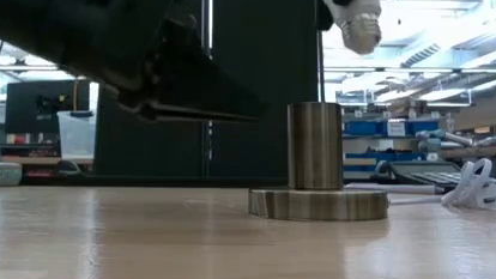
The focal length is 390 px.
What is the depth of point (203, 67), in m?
0.254
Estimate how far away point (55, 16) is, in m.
0.250
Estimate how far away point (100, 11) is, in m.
0.255
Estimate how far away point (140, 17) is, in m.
0.186
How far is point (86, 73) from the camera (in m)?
0.265
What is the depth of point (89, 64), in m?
0.257
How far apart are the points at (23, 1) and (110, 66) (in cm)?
10.9
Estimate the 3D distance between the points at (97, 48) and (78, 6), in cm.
8.4
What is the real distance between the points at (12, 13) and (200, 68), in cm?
12.6
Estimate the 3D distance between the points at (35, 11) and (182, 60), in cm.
9.9
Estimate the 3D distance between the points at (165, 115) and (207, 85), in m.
0.053
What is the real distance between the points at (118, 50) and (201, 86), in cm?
8.1
